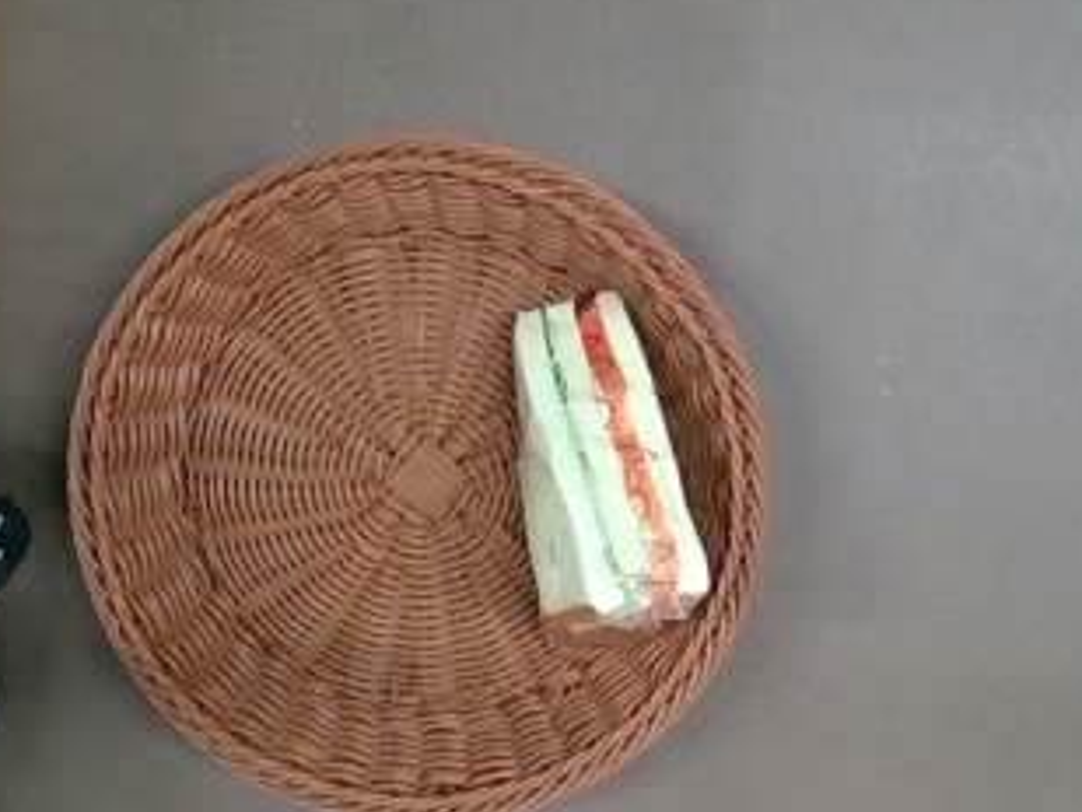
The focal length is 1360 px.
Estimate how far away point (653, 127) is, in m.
0.594
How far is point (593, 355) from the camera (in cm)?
55.9
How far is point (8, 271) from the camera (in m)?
0.602
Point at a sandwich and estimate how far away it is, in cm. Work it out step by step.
Position in the image: (604, 463)
Edge pixels: (522, 487), (671, 447)
Size in the image = sqrt((671 - 522)**2 + (487 - 447)**2) = 154 px
Real size ~ 6.3 cm
Distance = focal length * real size / size in the image = 1360 * 6.3 / 154 = 55.6 cm
